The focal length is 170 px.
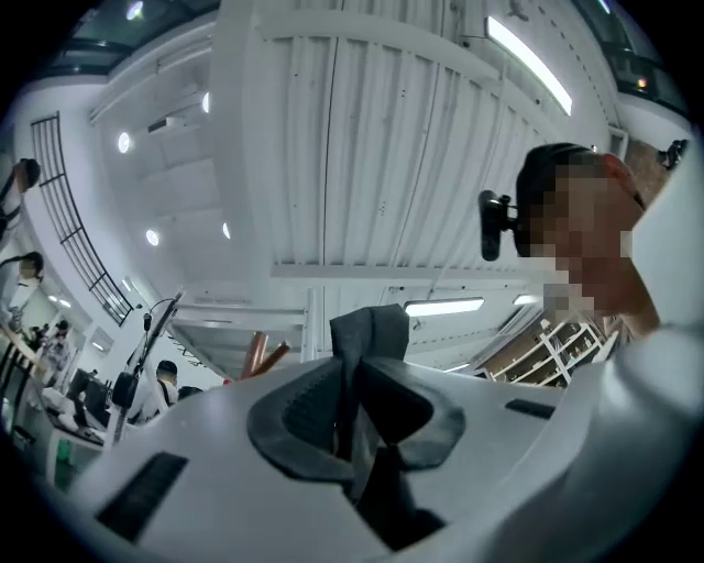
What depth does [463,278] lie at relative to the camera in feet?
6.000

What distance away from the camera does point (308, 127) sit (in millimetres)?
860

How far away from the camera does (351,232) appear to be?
1.431 metres

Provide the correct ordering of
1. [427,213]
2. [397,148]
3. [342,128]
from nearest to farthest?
[342,128] → [397,148] → [427,213]

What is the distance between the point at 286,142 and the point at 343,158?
0.414 m

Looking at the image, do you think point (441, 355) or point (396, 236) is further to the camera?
point (441, 355)

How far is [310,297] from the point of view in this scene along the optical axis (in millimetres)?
568

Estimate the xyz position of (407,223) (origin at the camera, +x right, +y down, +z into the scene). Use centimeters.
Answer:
(50.1, -50.5, 143.7)

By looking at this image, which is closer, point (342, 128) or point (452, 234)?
point (342, 128)

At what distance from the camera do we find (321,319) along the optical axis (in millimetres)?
2195

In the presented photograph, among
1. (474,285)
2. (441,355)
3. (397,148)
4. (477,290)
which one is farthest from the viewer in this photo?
(441,355)

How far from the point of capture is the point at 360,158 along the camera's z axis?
1047 mm

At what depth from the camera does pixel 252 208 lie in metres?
1.066

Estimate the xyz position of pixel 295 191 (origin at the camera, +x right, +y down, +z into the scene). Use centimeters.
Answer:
(-43.1, -65.9, 113.7)

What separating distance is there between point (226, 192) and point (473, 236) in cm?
234.3

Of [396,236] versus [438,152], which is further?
[396,236]

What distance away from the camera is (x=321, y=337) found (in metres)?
2.511

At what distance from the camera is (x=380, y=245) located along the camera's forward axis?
1556mm

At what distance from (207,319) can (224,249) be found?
119.1cm

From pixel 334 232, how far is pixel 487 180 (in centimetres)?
154.7

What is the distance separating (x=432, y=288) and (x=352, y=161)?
1444 mm

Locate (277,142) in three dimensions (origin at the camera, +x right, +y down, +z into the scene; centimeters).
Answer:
(-50.7, -92.8, 88.5)

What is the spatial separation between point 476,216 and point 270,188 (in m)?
1.937
